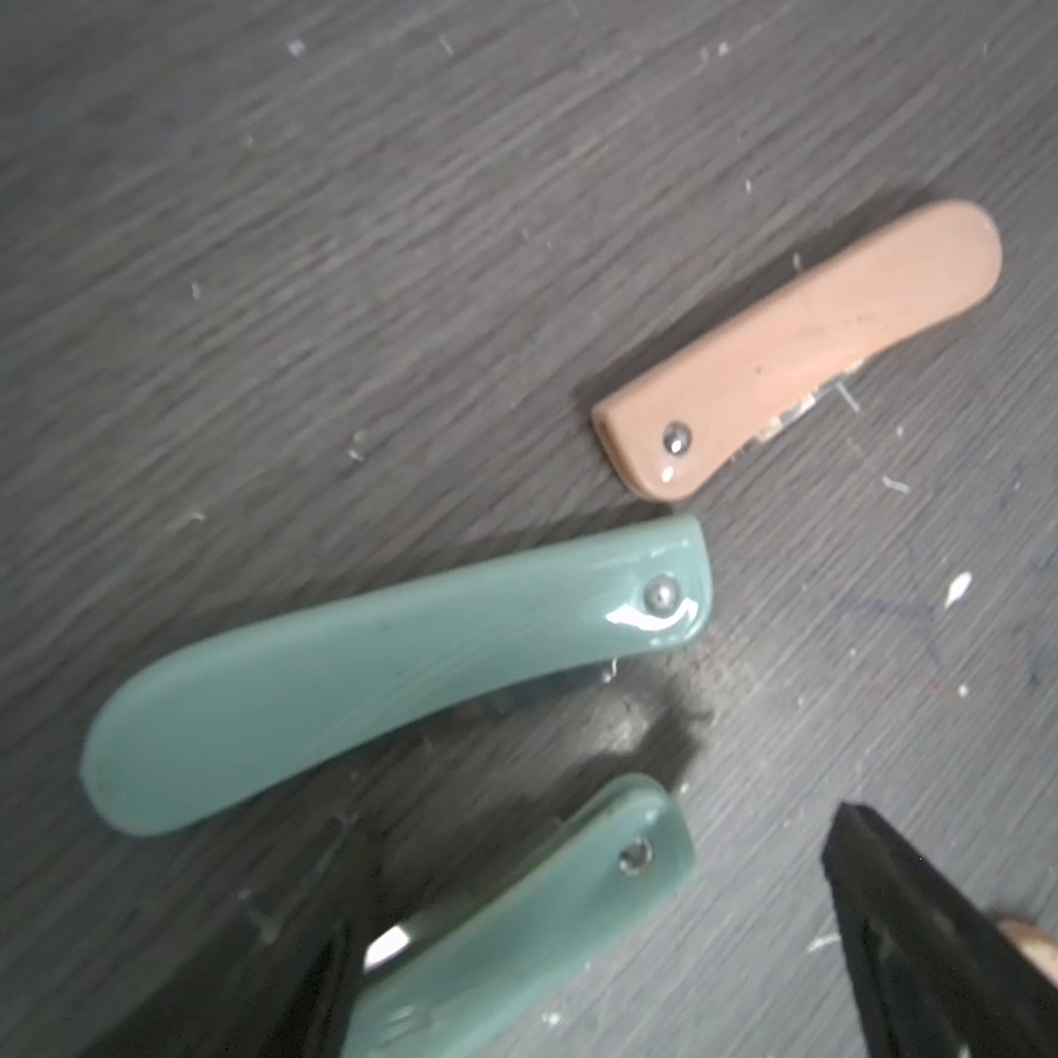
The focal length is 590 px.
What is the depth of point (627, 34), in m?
0.109
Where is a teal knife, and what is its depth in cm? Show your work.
Position in the image: (292, 689)
Edges: (368, 594), (414, 720)
Size in pixels = sqrt((414 - 368)^2 + (720 - 594)^2) = 134 px
True size: about 2.0 cm
Distance = focal length * true size / size in pixels = 590 * 2.0 / 134 = 8.8 cm
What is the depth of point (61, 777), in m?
0.083
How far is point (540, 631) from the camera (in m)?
0.098
